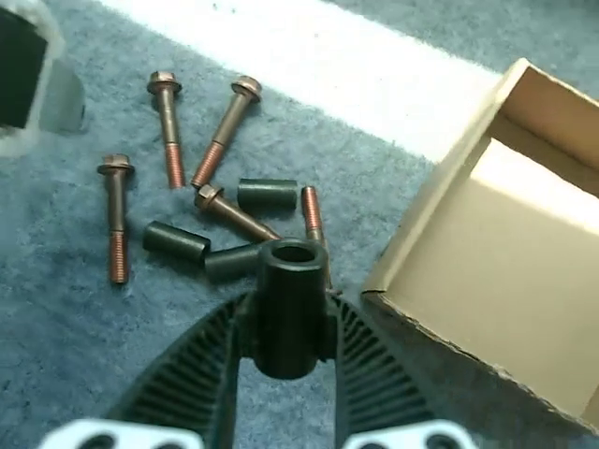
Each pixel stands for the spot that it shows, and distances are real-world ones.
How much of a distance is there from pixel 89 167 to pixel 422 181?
0.675ft

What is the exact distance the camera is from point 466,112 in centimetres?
28.0

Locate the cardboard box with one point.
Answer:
[440,207]

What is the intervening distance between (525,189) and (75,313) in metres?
0.280

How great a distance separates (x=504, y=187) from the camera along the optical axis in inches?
10.58

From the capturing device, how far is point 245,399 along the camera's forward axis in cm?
23.4

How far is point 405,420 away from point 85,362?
0.699 feet

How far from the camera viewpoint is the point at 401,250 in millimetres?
204

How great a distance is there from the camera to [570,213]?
0.267 metres

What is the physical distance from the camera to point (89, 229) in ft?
0.817

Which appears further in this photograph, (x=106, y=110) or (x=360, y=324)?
(x=106, y=110)

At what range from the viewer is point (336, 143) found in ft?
0.885

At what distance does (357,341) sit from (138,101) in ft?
0.755

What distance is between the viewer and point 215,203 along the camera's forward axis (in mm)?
245

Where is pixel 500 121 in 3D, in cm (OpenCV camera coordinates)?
(12.5, -6.8, 27.8)

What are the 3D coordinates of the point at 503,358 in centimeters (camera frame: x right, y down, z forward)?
(11.2, 7.8, 24.6)

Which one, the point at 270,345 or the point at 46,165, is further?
the point at 46,165

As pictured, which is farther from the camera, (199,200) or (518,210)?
(518,210)
